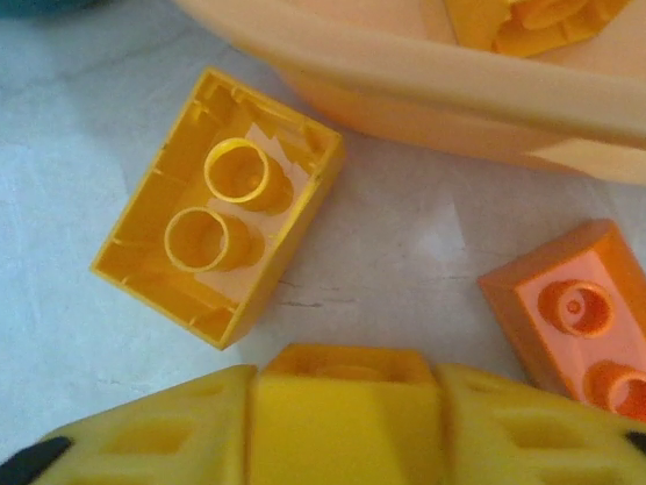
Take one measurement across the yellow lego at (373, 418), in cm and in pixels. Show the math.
Actual size ≈ 3.1 cm
Edges: (251, 418), (442, 418)
Size in pixels = 442 - 251 = 191 px
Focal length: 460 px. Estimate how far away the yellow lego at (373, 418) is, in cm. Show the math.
Distance = focal length × actual size / size in pixels = 460 × 3.1 / 191 = 7.5 cm
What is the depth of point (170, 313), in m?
0.09
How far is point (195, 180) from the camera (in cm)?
10.2
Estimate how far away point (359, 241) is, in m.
0.11
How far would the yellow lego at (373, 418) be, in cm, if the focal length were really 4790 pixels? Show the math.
Distance = focal length × actual size / size in pixels = 4790 × 3.1 / 191 = 77.7 cm
